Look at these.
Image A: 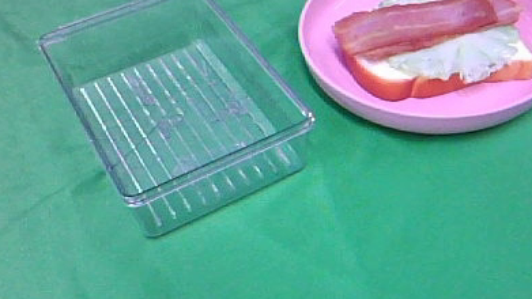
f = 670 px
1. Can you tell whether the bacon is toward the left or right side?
right
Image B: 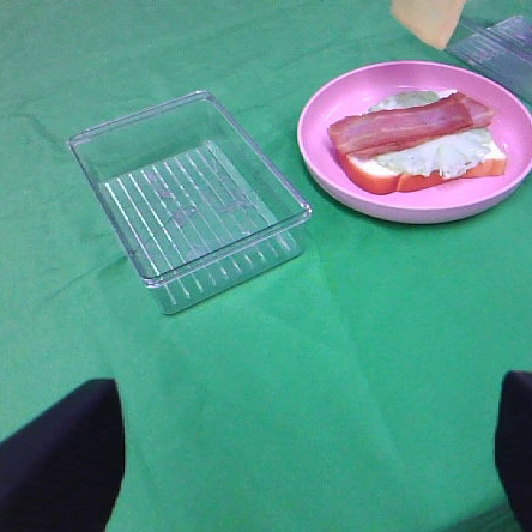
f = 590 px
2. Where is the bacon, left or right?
right
